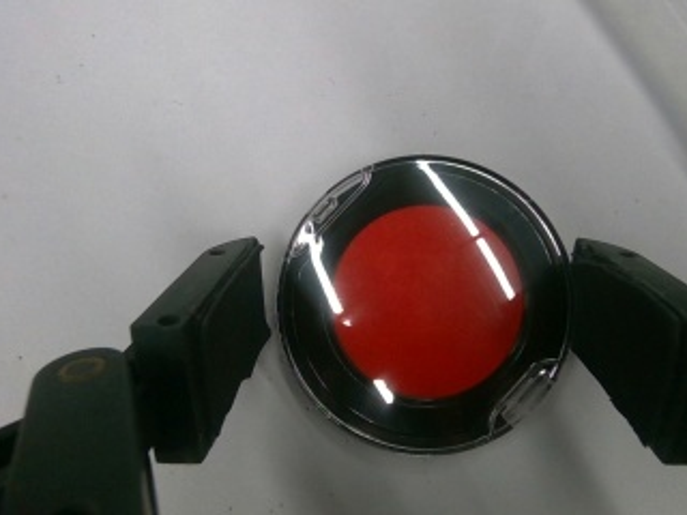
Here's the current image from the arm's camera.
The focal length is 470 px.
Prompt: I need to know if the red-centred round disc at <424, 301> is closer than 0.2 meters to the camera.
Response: Yes

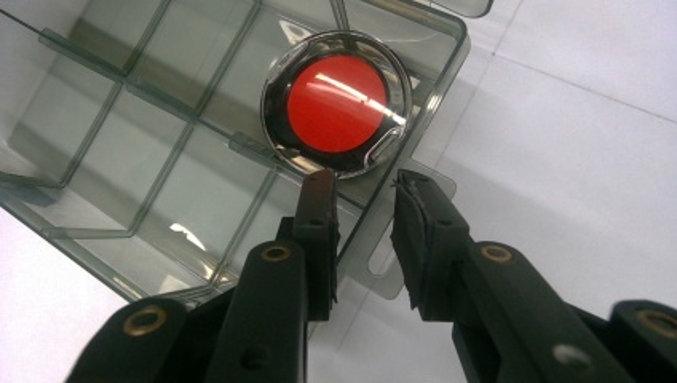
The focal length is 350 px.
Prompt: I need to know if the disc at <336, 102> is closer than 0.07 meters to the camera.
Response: No

